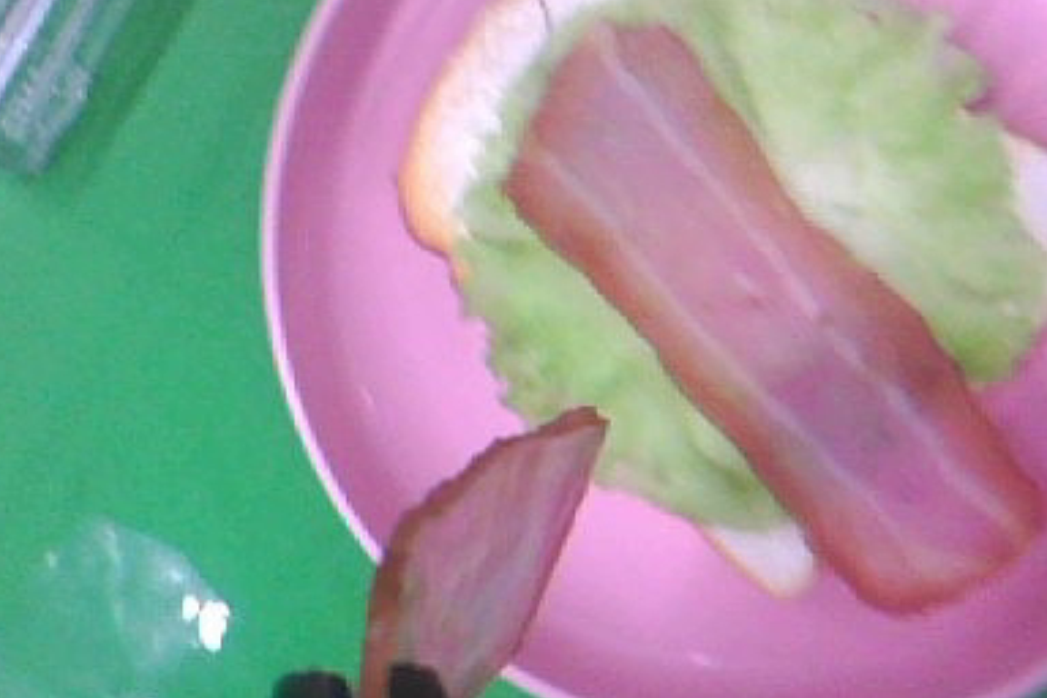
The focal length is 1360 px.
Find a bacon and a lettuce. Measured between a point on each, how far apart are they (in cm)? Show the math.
Bacon: at (642, 175), depth ≈ 29.6 cm
Lettuce: at (854, 88), depth ≈ 28.5 cm
Offset across the image ≈ 4.5 cm
Depth offset = 29.6 - 28.5 = 1.1 cm
Straight-line distance = √(offset across the image² + depth offset²) = √(4.5² + 1.1²) = 4.6 cm
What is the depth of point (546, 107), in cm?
30.2
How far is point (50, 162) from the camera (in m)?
0.360
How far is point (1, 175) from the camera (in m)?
0.363
